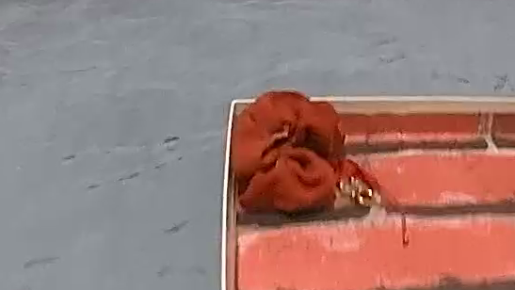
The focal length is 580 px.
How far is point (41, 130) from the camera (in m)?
0.465
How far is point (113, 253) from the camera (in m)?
0.349
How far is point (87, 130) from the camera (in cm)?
46.4
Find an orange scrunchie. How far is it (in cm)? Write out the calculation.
Location: (288, 163)
Edge pixels: (290, 91), (290, 212)
Size in pixels = 212 - 91 = 121 px
Actual size ≈ 8.3 cm
Depth = focal length · actual size / size in pixels = 580 · 8.3 / 121 = 39.8 cm
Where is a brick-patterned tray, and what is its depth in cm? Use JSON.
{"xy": [471, 265], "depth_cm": 35.0}
